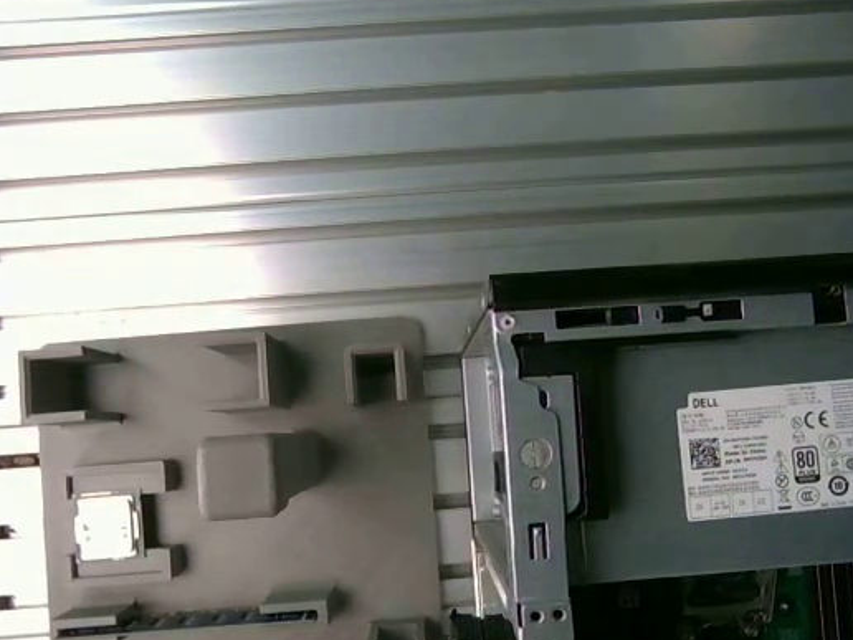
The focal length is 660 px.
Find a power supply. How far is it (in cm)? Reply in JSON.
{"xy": [769, 468], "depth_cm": 21.7}
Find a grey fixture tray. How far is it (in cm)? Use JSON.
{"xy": [319, 536], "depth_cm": 36.6}
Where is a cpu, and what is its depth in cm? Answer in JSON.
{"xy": [104, 525], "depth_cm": 35.1}
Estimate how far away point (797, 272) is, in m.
0.209
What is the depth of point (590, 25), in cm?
38.6
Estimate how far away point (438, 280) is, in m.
0.379
